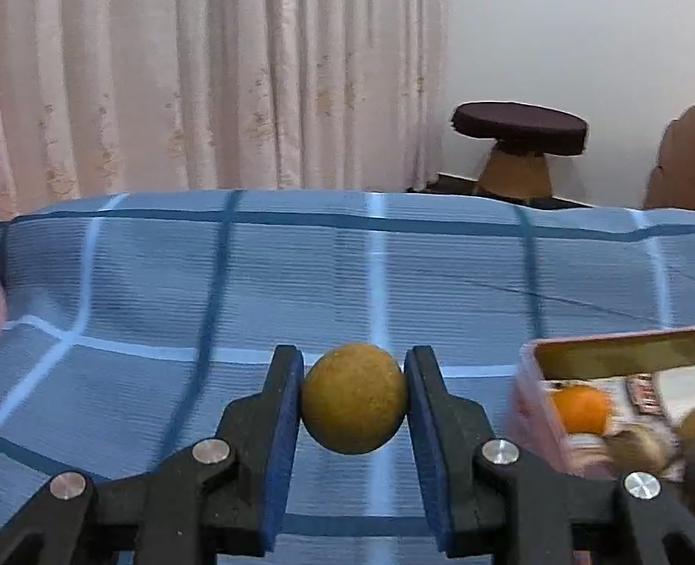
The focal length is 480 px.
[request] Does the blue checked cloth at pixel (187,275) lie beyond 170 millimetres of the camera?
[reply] Yes.
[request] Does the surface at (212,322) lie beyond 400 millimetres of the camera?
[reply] No.
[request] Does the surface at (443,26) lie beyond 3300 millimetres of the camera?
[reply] No.
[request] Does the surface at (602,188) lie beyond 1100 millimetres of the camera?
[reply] Yes.
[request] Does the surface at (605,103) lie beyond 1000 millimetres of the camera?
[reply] Yes.
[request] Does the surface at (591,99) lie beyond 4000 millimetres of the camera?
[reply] No.
